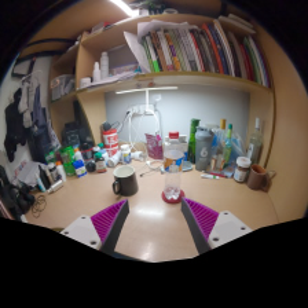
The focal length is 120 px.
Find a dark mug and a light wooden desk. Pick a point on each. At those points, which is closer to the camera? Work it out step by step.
Dark mug: at (125, 180), depth ≈ 44.2 cm
Light wooden desk: at (151, 227), depth ≈ 32.8 cm
Depths: 32.8 < 44.2
Closer to the camera: light wooden desk
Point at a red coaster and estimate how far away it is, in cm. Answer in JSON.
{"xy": [172, 201], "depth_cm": 42.1}
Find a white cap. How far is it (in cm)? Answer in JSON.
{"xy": [242, 161], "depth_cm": 46.5}
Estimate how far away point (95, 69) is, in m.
0.453
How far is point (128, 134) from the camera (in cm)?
95.3
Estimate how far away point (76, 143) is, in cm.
73.9
